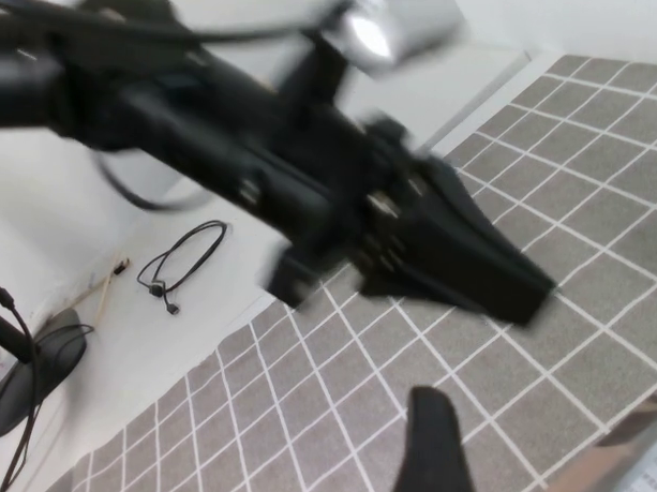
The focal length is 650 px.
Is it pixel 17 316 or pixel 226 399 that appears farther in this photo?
pixel 17 316

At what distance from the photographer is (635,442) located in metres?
0.272

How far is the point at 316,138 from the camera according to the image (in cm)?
24.9

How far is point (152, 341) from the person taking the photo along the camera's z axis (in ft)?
2.347

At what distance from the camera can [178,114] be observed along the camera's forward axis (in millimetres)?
251

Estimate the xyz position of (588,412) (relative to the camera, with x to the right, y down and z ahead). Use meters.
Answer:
(0.121, 0.077, 0.304)

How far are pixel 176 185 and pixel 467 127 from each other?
0.682m

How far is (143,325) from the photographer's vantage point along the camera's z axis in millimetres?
771

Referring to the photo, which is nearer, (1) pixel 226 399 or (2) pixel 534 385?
(2) pixel 534 385

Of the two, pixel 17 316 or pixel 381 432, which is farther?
pixel 17 316

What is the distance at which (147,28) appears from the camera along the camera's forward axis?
26.8 centimetres

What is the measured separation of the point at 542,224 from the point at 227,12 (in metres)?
0.884

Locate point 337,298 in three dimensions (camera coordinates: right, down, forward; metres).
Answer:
(0.007, 0.042, 0.514)

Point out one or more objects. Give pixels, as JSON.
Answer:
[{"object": "coiled cord", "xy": [184, 256]}]

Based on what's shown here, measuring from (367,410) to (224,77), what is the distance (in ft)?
0.756

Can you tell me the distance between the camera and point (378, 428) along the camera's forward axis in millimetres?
385

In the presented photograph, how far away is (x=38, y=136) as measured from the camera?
118.0 centimetres

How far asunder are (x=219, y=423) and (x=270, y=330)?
8.8 cm
